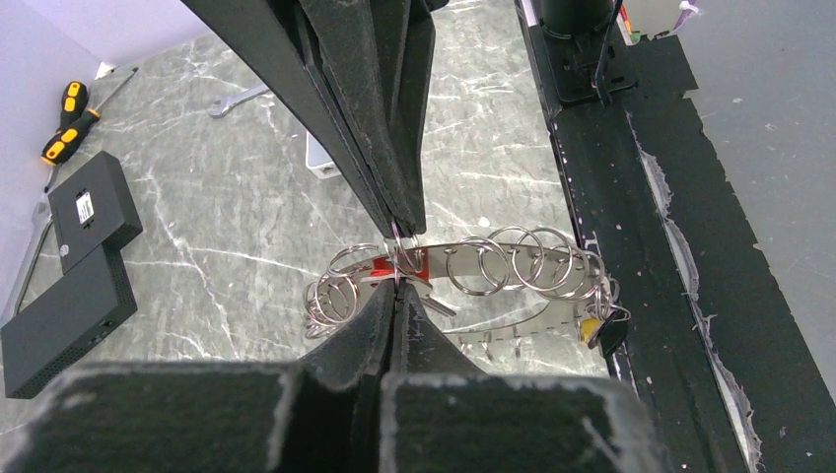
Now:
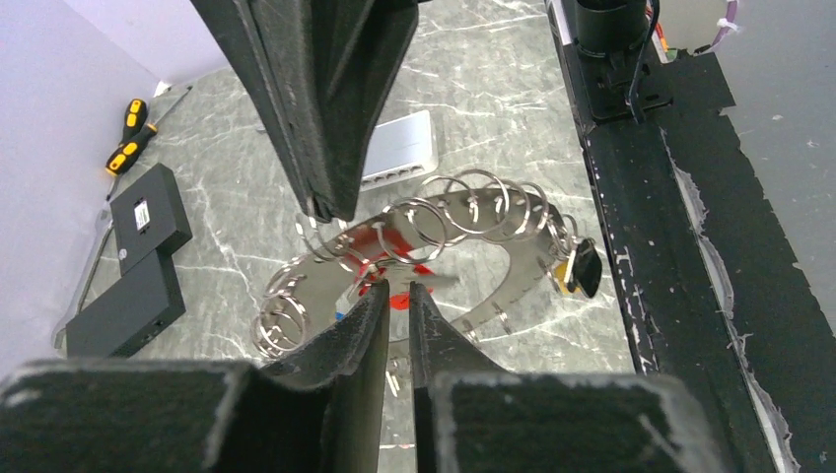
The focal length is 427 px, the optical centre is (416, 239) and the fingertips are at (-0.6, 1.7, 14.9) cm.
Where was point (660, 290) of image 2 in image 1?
[627, 274]
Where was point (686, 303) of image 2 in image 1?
[653, 286]
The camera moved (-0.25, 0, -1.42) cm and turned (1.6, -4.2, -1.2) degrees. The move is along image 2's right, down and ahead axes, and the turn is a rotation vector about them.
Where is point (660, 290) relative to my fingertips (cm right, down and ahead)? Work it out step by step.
In image 1: (627, 274)
Lens distortion: small
With the camera's turn undone = (627, 274) rotated by (-1.6, 4.2, 1.2) degrees = (667, 293)
Disparity in x = 667 − 660 = 7 px, too small to triangulate
Depth by eye ≈ 32.7 cm
Right of the camera = (x − centre x) × depth / focal length = (660 − 416) × 32.7 / 427 = 18.7 cm
Down from the camera = (y − centre y) × depth / focal length = (290 − 239) × 32.7 / 427 = 3.9 cm
From the fingertips = (right, down, depth) − fingertips = (18.7, 3.9, 32.7) − (-0.6, 1.7, 14.9) = (19.3, 2.2, 17.8) cm
Would the fingertips close on that exact spot? no
